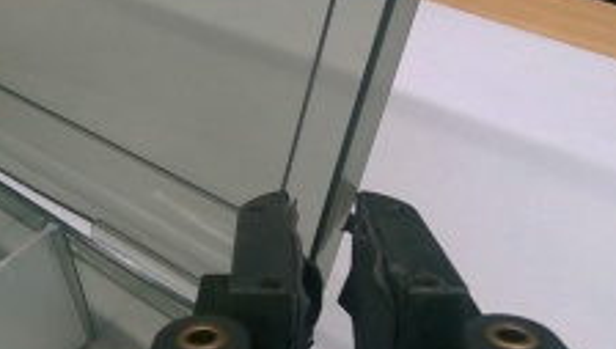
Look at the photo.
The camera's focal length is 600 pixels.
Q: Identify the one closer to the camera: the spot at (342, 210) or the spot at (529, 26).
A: the spot at (342, 210)
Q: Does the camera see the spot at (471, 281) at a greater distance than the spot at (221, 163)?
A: yep
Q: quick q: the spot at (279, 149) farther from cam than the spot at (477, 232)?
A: nope
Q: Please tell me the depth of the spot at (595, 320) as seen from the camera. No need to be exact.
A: about 16cm
